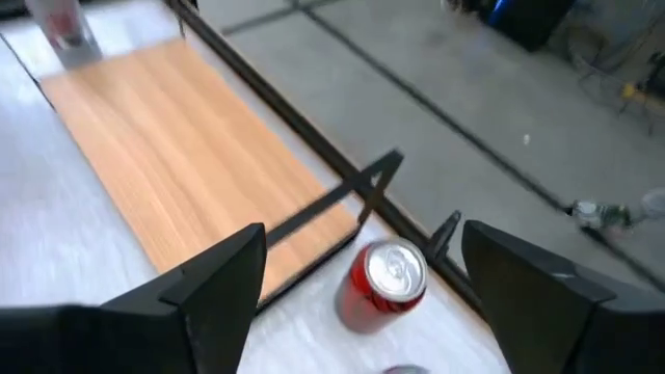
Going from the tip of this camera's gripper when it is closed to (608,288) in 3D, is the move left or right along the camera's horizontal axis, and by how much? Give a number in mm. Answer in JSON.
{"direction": "right", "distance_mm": 42}

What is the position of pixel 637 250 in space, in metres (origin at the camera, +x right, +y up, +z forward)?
(1.449, -0.307, 1.567)

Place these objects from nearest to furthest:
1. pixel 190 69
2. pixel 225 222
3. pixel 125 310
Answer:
pixel 125 310 → pixel 225 222 → pixel 190 69

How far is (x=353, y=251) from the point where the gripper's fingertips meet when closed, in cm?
31.7

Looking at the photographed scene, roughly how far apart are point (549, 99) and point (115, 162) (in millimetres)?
2460

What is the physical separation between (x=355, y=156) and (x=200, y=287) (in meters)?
1.583

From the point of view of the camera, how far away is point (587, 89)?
2257 mm

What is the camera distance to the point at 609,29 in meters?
2.401

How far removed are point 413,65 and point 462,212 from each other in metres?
1.065

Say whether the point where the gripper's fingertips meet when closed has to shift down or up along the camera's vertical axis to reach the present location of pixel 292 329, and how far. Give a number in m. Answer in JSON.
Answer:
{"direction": "down", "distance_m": 0.136}

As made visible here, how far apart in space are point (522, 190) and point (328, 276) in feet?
5.239

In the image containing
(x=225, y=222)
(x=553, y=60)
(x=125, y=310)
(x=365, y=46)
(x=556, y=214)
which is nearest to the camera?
(x=125, y=310)

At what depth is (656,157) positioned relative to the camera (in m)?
1.962

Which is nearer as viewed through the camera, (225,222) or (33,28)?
(225,222)

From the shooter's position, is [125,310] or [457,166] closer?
[125,310]

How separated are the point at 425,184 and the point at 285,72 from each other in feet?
3.341

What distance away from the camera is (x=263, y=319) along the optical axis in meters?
0.360

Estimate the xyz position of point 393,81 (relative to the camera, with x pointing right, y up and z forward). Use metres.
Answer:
(0.369, 0.629, 2.004)

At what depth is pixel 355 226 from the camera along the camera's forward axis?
38.4cm

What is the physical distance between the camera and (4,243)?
36.1 cm

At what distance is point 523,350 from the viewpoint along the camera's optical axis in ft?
0.256

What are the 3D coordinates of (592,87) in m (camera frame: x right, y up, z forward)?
(1.802, 0.680, 2.282)

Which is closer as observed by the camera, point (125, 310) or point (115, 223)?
point (125, 310)

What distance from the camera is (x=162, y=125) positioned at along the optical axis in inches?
16.74

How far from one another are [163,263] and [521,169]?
1.840 metres

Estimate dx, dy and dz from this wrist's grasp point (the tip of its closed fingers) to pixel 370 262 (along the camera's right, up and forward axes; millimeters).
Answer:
(22, -45, 171)

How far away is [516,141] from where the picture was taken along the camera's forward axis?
1.863m
